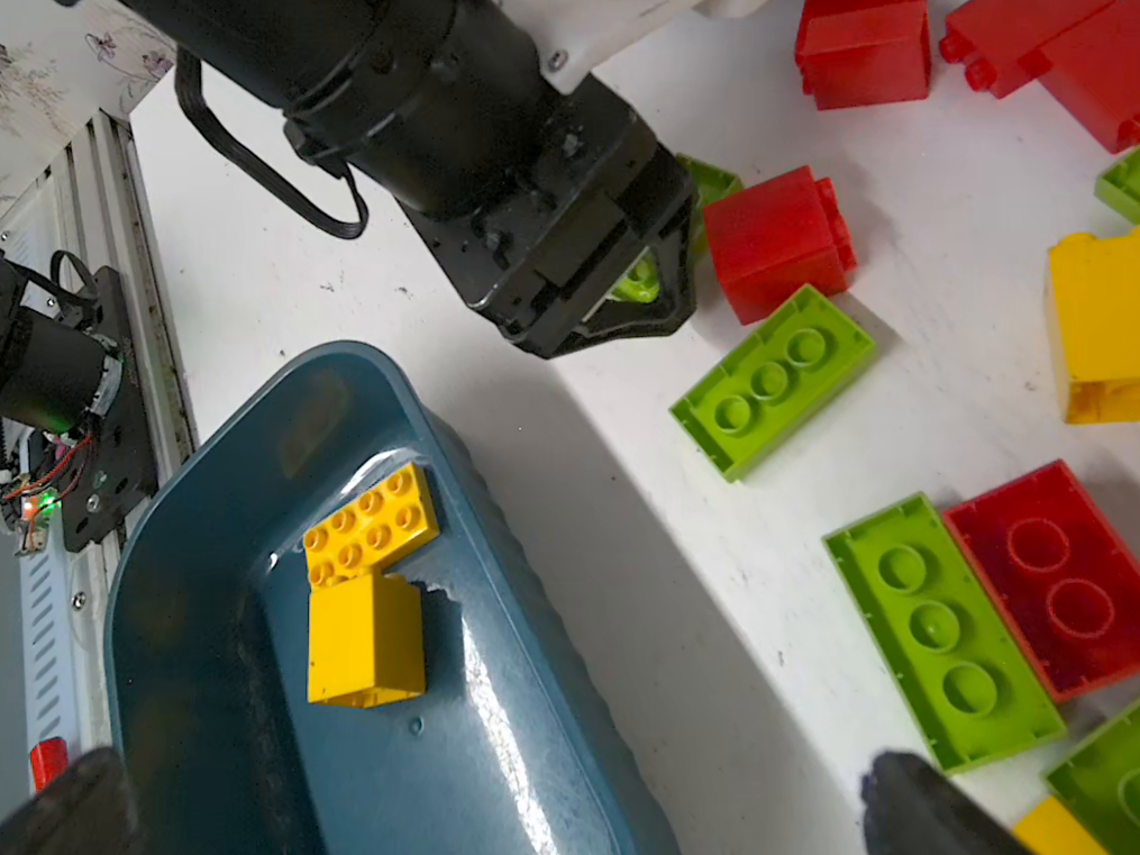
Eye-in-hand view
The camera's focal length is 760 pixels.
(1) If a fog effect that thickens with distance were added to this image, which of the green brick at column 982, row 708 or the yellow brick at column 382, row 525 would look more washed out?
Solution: the yellow brick
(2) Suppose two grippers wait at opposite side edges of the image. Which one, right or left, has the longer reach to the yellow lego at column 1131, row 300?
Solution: left
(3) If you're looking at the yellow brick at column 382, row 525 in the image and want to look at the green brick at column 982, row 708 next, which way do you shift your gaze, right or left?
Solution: right
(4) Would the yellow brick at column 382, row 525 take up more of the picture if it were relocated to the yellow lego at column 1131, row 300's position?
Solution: yes
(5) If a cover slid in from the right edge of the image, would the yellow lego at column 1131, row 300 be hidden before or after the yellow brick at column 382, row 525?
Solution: before
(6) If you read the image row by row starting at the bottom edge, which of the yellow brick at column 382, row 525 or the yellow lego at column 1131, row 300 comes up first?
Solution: the yellow brick
